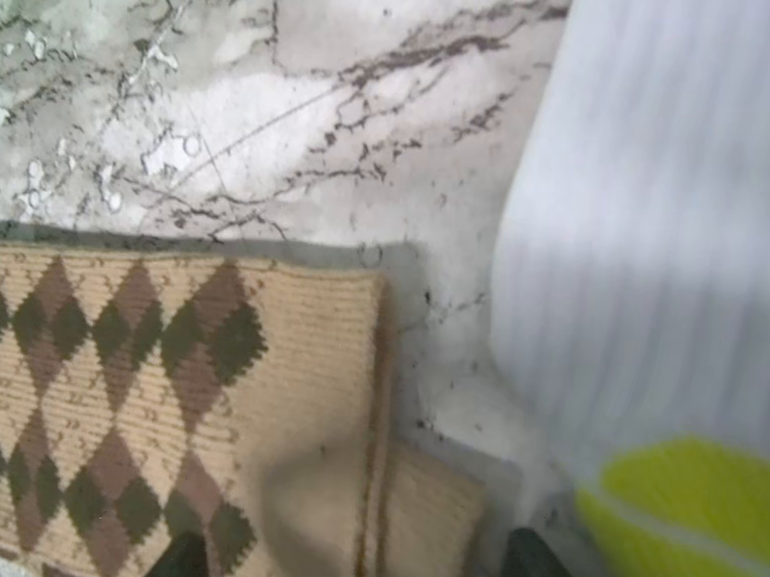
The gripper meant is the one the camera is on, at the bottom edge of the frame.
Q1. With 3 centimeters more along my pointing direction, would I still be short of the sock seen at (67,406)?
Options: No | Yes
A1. Yes

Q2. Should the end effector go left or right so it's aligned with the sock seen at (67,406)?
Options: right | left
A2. left

